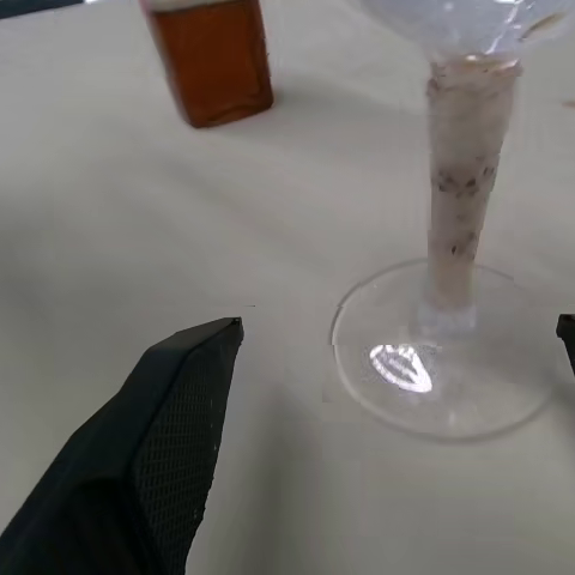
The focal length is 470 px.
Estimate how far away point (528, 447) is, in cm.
11.3
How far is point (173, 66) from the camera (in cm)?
24.2
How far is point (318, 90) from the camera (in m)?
0.294
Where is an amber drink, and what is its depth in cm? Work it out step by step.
Pixel: (211, 60)
Endpoints: (163, 65), (266, 50)
Size in the image = sqrt((266 - 163)^2 + (65 - 50)^2) = 104 px
Real size ≈ 5.6 cm
Distance = focal length * real size / size in the image = 470 * 5.6 / 104 = 25.3 cm
